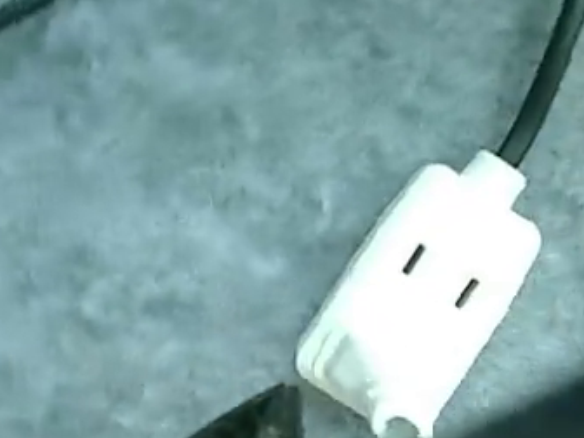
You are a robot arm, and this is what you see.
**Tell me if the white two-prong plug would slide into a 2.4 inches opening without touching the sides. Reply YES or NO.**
YES

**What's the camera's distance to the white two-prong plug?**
6.1 inches

